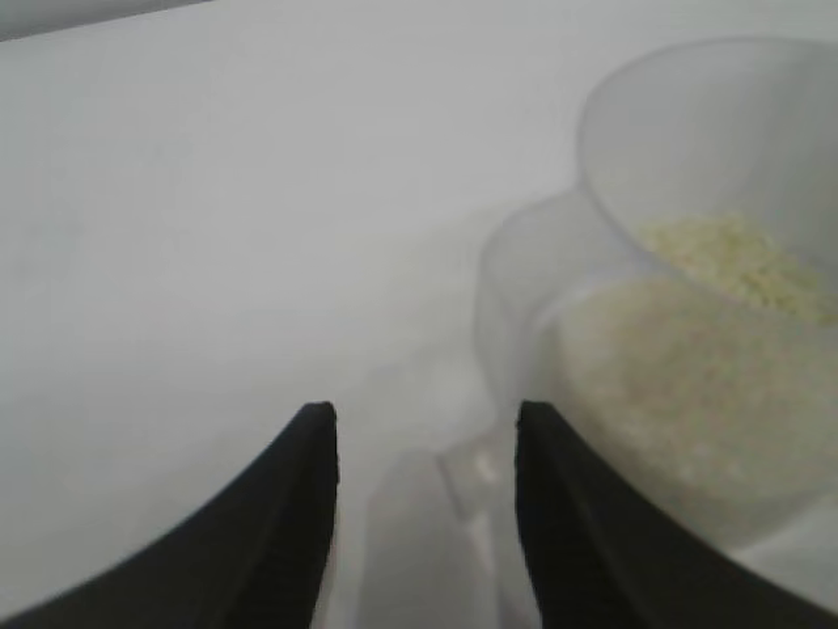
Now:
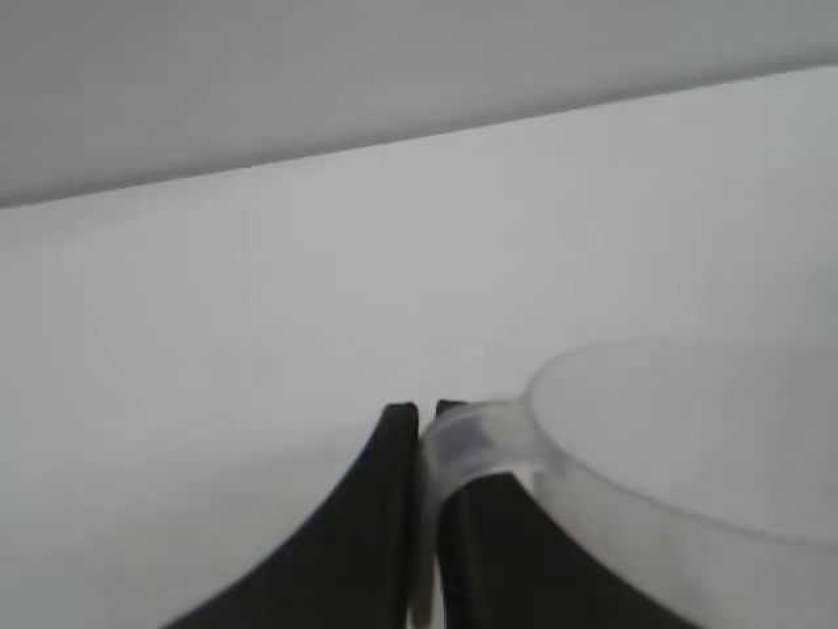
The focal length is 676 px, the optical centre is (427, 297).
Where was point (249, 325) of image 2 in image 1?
[61, 195]
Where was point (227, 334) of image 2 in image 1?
[35, 206]
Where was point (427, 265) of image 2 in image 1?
[267, 126]
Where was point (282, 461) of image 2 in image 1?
[89, 328]
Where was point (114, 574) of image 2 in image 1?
out of view
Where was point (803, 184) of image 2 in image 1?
[662, 31]
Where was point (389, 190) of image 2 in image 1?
[231, 54]
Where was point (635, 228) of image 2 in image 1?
[491, 80]
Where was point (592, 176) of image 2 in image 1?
[451, 32]
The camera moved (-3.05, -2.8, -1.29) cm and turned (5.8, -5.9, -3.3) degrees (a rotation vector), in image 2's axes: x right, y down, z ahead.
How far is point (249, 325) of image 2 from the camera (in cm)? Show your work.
Match in image 1: (61, 195)
Lens distortion: small
Without the rotation = (61, 195) rotated by (-5.8, 5.9, 3.3) degrees = (154, 250)
Parallax in x = 154 - 249 = -95 px
Pixels from centre = 154 - 427 = -273 px
Depth = (focal length * move right - pixels from centre * move ahead) / parallax = (676 * (-3.05) - (-273) * (-1.29)) / (-95) = (-2061.8 - 352.17) / (-95) = -2413.97 / (-95) = 25.4 cm
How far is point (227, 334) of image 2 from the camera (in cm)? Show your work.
Match in image 1: (35, 206)
Lens distortion: small
Without the rotation = (35, 206) rotated by (-5.8, 5.9, 3.3) degrees = (130, 259)
Parallax in x = 130 - 227 = -97 px
Pixels from centre = 130 - 427 = -297 px
Depth = (focal length * move right - pixels from centre * move ahead) / parallax = (676 * (-3.05) - (-297) * (-1.29)) / (-97) = (-2061.8 - 383.13) / (-97) = -2444.93 / (-97) = 25.2 cm
